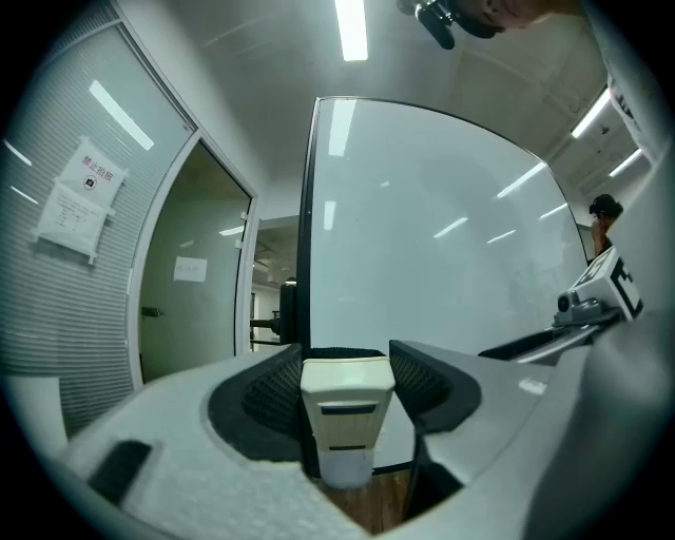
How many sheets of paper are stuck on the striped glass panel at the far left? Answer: There are two sheets of paper on the panel.
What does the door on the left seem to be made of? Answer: Glass, with a metal frame
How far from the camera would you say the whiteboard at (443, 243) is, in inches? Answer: 9.3
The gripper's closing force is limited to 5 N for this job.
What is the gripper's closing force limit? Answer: 5 N
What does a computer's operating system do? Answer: It manages the computer's hardware and lets other programs run on it.
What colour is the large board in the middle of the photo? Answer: The large board is white.
